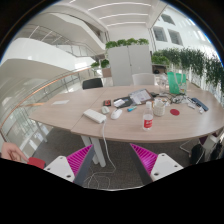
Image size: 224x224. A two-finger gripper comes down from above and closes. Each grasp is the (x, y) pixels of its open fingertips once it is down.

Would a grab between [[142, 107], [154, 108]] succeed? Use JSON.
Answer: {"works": true}

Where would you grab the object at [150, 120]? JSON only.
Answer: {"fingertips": [[144, 107], [152, 109]]}

